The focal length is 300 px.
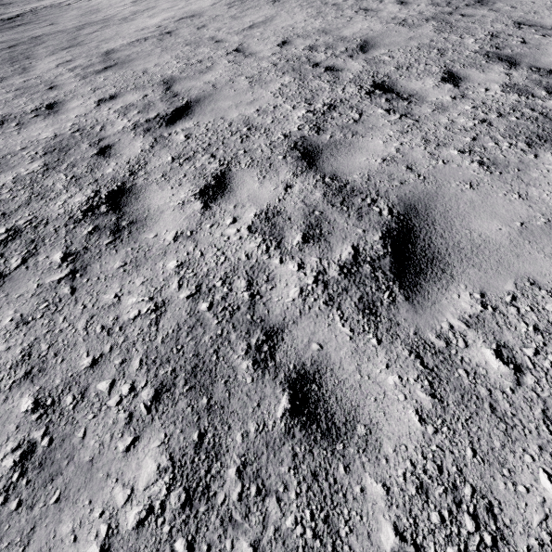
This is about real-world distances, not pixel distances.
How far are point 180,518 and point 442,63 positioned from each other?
6.62m

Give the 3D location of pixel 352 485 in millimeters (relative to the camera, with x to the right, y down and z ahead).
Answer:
(340, 942, 1348)

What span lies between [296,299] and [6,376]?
1.86 metres

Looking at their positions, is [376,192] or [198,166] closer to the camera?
[376,192]

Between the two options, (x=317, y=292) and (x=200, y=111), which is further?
(x=200, y=111)

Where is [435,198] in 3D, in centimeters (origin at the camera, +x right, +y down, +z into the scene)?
(141, -69, 265)

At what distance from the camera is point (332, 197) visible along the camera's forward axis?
2799 mm

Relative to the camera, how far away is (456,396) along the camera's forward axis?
1558 mm

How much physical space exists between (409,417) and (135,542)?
1.35 metres

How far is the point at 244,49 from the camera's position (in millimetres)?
6813

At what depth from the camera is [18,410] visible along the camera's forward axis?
5.40ft

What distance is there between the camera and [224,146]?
12.1 ft

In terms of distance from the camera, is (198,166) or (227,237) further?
(198,166)

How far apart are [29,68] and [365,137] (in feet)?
31.0

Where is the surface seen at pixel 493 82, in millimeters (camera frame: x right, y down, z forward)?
(3085, -2763, 4252)

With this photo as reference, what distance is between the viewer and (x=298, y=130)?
3.81 meters

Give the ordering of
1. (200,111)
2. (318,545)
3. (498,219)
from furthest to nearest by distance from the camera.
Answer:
(200,111) → (498,219) → (318,545)

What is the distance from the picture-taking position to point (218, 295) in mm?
2138

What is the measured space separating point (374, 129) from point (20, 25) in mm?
18832

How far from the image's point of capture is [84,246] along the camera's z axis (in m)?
2.60

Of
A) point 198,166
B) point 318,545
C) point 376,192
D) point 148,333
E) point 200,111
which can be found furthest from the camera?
point 200,111

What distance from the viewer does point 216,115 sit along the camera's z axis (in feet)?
14.3

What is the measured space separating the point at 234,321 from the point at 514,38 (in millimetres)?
7321
